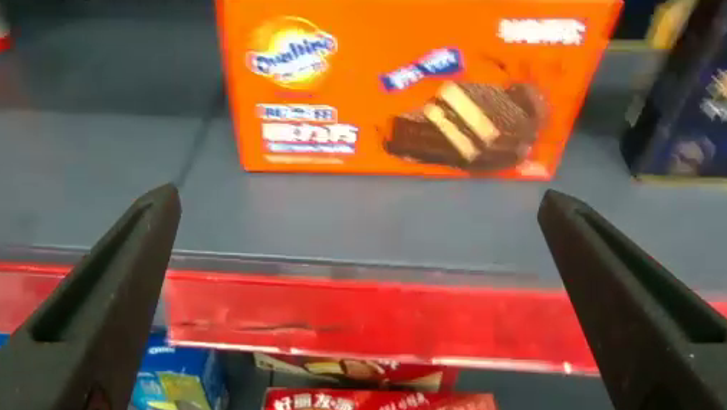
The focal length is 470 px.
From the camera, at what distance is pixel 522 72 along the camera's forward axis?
0.246 meters

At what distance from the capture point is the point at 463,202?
26.9 cm

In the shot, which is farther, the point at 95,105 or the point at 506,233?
the point at 95,105

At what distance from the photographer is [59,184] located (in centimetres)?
26.6

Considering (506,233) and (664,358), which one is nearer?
(664,358)

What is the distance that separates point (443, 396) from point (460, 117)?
333 mm

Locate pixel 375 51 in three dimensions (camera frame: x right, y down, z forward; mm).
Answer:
(6, -77, 240)

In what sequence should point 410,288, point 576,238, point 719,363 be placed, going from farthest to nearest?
point 410,288 > point 576,238 > point 719,363

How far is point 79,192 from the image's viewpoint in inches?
10.35

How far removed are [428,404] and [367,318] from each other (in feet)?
0.977

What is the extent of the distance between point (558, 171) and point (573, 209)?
19.2 centimetres

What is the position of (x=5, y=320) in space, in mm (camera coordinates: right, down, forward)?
(-185, 59, 232)

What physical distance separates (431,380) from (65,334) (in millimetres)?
515

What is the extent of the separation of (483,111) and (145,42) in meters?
0.304

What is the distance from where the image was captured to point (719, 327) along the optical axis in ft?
0.274

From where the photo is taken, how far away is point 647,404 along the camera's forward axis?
8.6 centimetres

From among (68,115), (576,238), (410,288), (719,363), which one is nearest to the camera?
(719,363)

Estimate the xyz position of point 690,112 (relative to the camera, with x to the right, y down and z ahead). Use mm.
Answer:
(168, -47, 259)

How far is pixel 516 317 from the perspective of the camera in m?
0.229

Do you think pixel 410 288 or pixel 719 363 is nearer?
pixel 719 363

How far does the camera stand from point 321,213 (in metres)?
0.257

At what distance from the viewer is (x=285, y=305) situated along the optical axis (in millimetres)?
229

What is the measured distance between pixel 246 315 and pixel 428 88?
0.149 m
